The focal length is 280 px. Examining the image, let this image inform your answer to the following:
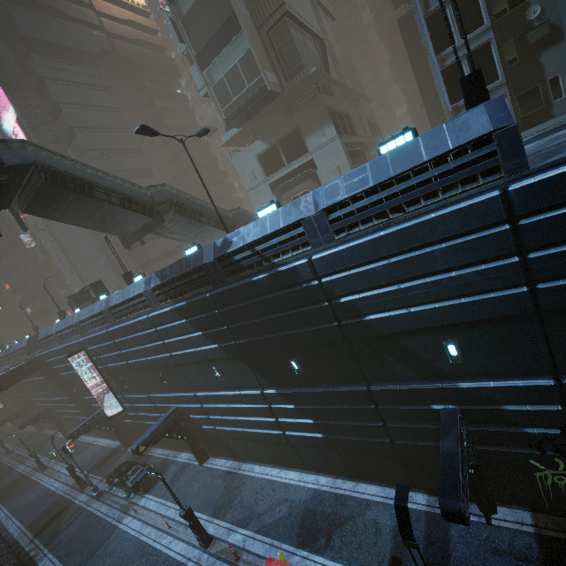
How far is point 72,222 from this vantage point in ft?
59.7

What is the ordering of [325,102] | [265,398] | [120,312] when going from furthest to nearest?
[325,102] → [120,312] → [265,398]

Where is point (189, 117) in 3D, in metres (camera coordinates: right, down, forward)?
(-17.58, -31.24, 53.31)

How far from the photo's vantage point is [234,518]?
15.8m

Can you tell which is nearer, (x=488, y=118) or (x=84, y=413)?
(x=488, y=118)

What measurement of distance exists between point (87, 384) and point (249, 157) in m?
28.9

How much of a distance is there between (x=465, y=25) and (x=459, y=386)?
19.9 metres

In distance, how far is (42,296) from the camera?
171 ft

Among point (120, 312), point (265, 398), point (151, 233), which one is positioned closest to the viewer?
point (265, 398)

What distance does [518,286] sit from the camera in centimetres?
803

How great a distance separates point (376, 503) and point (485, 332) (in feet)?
32.8

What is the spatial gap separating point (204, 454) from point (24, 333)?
80522mm

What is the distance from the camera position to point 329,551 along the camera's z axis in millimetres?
12328

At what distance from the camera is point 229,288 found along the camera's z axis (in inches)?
520

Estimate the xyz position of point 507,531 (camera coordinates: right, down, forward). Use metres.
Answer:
(8.25, 9.13, 10.41)

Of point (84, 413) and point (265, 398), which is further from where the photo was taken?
point (84, 413)

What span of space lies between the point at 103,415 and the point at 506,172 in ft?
112

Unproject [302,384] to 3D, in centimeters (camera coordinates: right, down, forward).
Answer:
(97, 494, 1380)

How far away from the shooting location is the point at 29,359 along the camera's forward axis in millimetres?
33562

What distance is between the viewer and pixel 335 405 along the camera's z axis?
43.1ft

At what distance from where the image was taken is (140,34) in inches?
1858

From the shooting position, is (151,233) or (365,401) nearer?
(365,401)

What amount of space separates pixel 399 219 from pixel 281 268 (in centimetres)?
469
